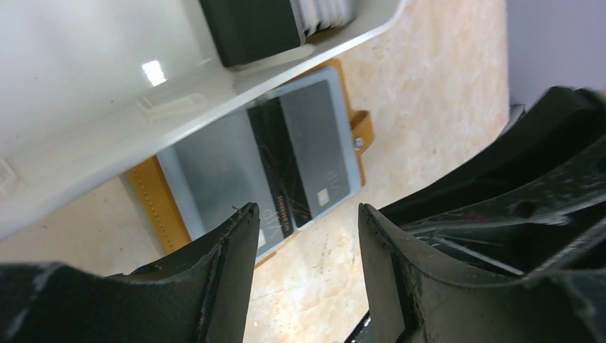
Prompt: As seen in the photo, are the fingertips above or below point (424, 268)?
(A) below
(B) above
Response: B

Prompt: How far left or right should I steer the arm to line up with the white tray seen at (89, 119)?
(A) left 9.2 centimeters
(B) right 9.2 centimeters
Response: A

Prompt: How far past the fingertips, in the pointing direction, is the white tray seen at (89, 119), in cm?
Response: 1.7 centimeters

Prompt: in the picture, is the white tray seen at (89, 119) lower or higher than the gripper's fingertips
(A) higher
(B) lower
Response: A

